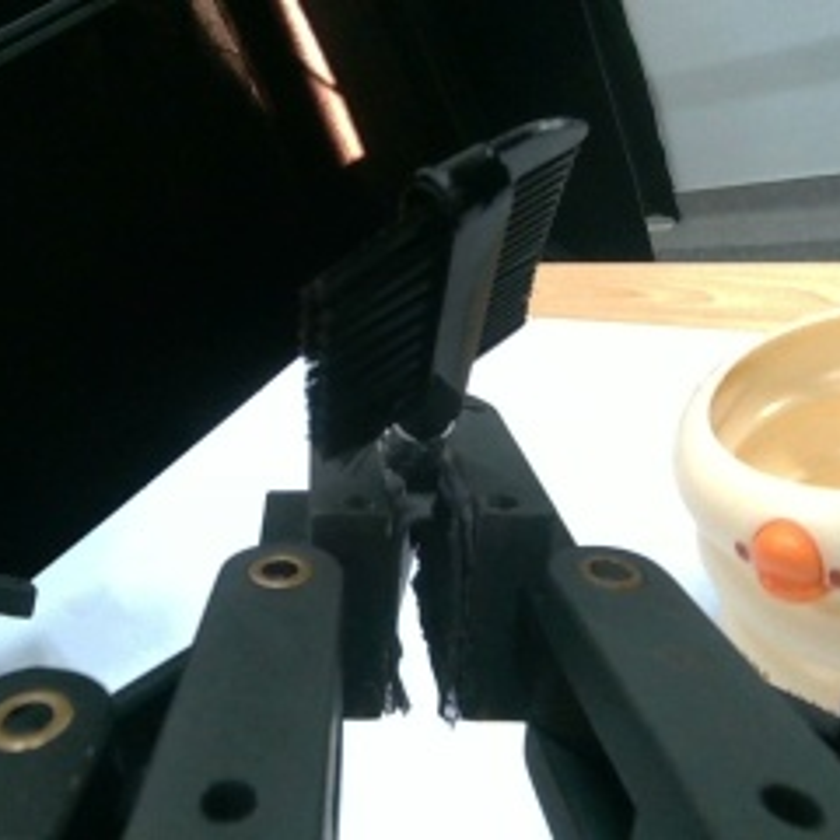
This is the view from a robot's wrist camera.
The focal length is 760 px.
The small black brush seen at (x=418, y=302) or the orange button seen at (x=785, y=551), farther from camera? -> The farther one is the orange button.
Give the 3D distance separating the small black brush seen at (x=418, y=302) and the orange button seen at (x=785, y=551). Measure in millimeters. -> Best guess: 150 mm.
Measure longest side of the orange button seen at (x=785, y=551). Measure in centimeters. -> About 2.0 cm.
